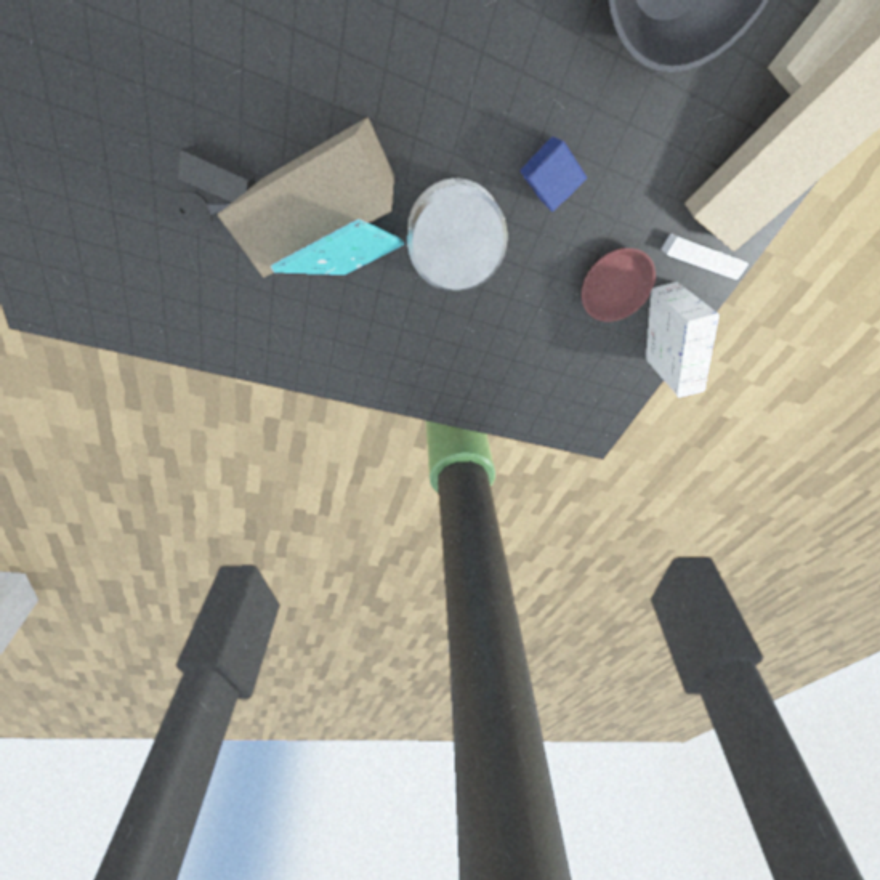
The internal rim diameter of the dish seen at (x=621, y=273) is 0.068 meters.
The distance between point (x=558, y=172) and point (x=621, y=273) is 0.130 meters.
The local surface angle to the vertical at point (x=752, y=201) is 77°.
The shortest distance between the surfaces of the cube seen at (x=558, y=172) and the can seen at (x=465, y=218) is 0.029 meters.
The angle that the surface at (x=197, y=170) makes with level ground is 1°.
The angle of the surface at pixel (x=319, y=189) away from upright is 90°.
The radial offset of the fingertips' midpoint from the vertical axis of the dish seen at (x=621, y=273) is 0.198 meters.
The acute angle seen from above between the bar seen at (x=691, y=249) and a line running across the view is 17°.
